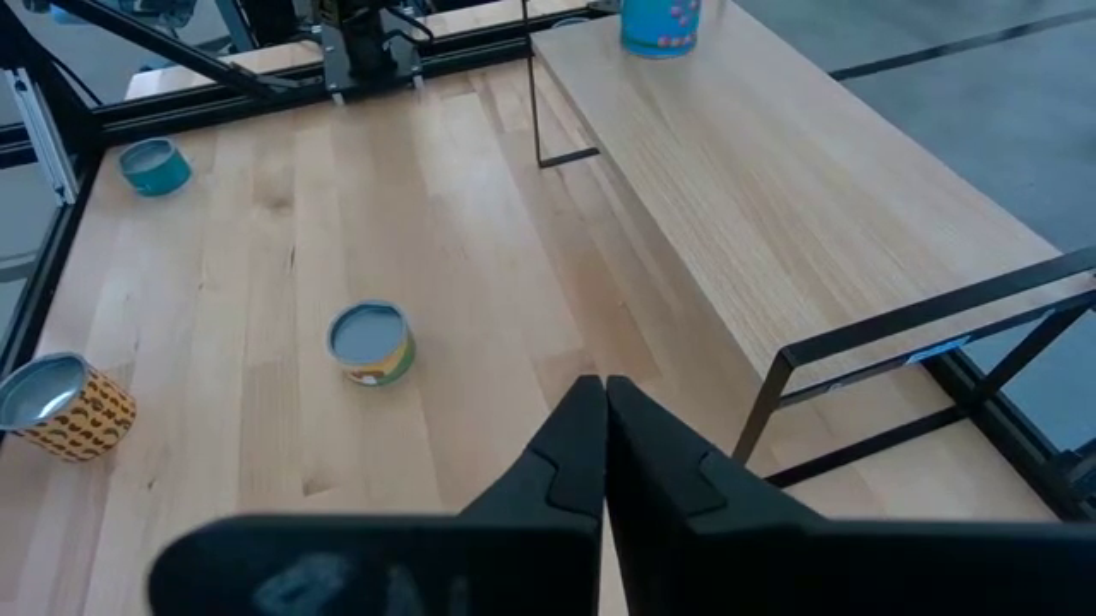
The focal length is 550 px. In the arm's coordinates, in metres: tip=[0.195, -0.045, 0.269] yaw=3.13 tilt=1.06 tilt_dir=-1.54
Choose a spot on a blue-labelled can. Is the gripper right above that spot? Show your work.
Blue-labelled can: pixel (660, 26)
Spot straight below the gripper: below the image
Offset right in the image ≈ 0.074 m
Offset up in the image ≈ 0.407 m
Image right, in the arm's axes = (cos(yaw), sin(yaw)) = (cos(3.13), sin(3.13)) = (-1.000, 0.012)
Image up, in the arm's axes = (-sin(yaw), cos(yaw)) = (-0.012, -1.000)
Move = offset right · image right + offset up · image up = 0.074 · (-1.000, 0.012) + 0.407 · (-0.012, -1.000) = (-0.079, -0.406) m
Target = tip + move = (0.195, -0.045) + (-0.079, -0.406) = (0.116, -0.451) m
Distance to move = √((-0.079)² + (-0.406)²) = 0.414 m
Lined up (within 0.02 m)? 0.414 ≥ 0.02, so no
